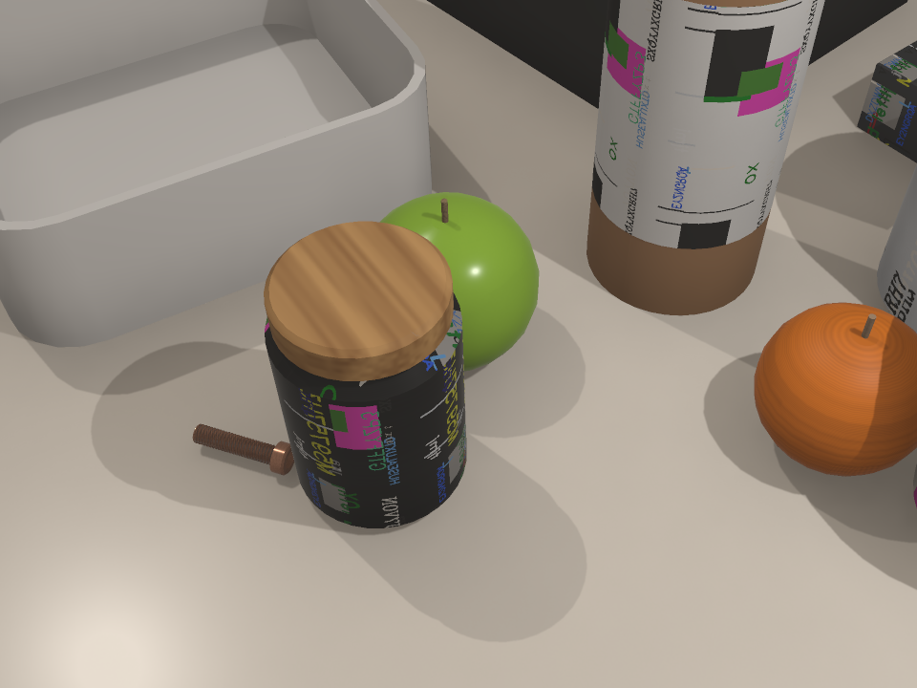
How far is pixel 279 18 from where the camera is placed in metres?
0.61

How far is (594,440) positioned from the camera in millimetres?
426

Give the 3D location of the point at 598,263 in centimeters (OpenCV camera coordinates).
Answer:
(6.1, -3.5, 47.6)

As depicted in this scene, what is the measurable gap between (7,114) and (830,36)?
43.8 centimetres

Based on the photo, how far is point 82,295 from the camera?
44.5 centimetres

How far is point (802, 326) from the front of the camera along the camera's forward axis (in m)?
0.39

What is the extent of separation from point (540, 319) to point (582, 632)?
145mm

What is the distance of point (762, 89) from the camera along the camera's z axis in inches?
15.04

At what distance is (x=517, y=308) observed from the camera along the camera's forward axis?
1.364ft

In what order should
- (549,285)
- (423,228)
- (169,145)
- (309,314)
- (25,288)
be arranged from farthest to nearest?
(169,145) → (549,285) → (25,288) → (423,228) → (309,314)

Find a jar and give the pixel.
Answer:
(369,371)

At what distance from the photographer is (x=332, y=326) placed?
333 millimetres

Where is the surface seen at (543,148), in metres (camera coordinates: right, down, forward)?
(0.043, -0.098, 0.544)

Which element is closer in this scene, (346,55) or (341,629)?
(341,629)

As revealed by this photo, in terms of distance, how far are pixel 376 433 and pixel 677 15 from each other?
0.17 m

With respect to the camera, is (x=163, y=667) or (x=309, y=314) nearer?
(x=309, y=314)

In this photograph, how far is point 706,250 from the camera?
43.9 cm

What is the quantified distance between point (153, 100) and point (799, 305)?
34.4 centimetres
